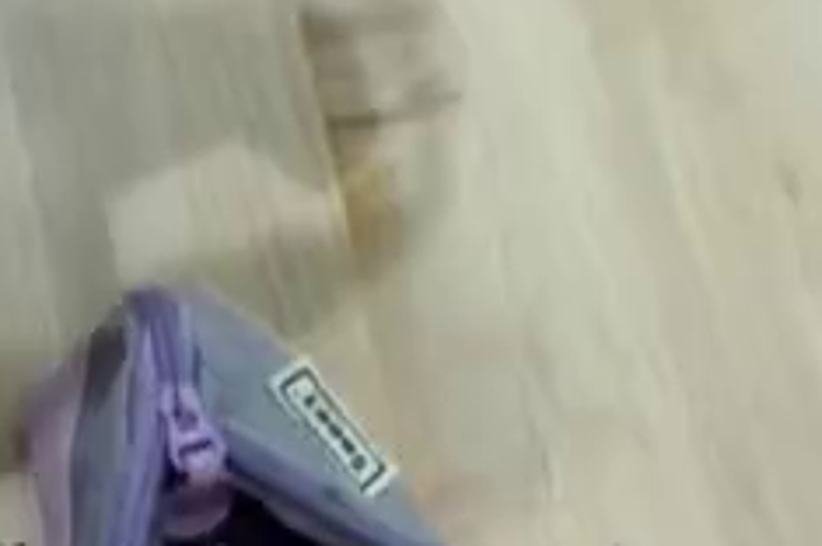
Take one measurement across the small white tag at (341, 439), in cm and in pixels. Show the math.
Actual size ≈ 3.9 cm
Opposite edges: (283, 368), (380, 487)
Size in the image = √((380 − 283)² + (487 − 368)²) = 154 px
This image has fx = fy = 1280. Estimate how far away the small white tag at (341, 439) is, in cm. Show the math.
Depth = focal length × actual size ÷ size in the image = 1280 × 3.9 ÷ 154 = 32.4 cm
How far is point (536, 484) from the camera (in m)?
0.39
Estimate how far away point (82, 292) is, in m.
0.38
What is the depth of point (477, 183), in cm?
40.1
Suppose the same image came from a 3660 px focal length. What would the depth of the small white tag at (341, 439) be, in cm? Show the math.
Depth = focal length × actual size ÷ size in the image = 3660 × 3.9 ÷ 154 = 92.7 cm
